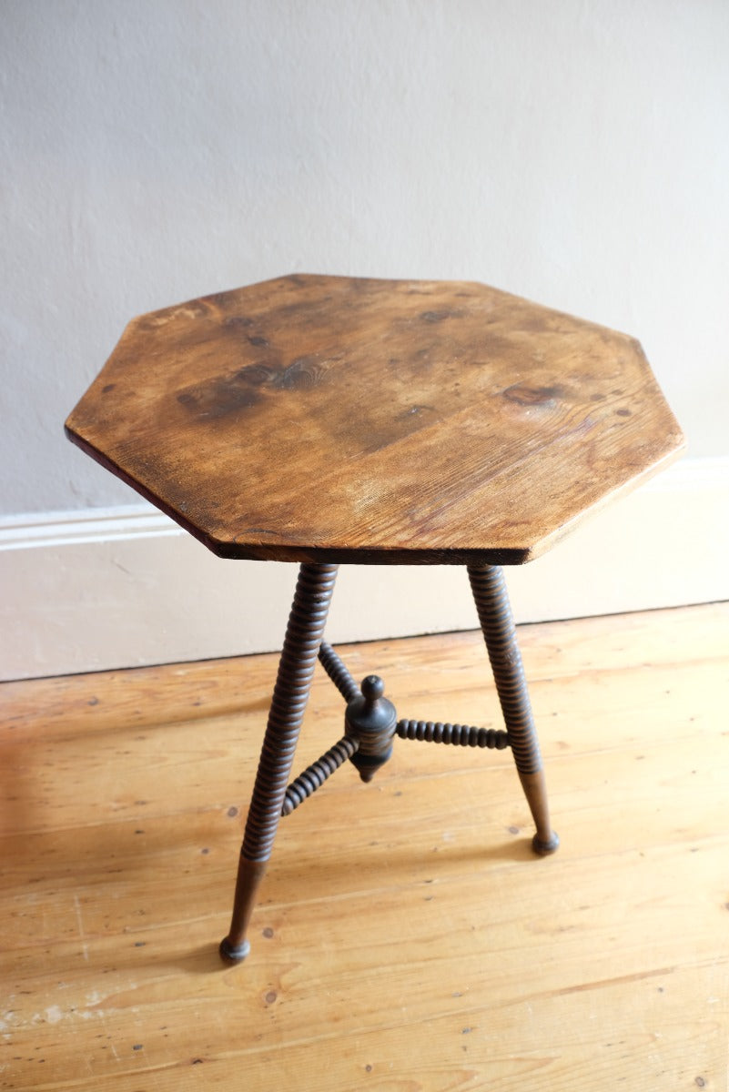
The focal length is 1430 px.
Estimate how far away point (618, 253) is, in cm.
176.5
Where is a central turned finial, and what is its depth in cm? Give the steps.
Location: (370, 726)
Edge pixels: (369, 780), (372, 675)
Apparent size = sqrt((372 - 369)^2 + (780 - 675)^2) = 105 px
True size ≈ 11.2 cm
Distance = focal length * true size / apparent size = 1430 * 11.2 / 105 = 152.5 cm
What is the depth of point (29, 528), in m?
1.80
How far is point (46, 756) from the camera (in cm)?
177.9
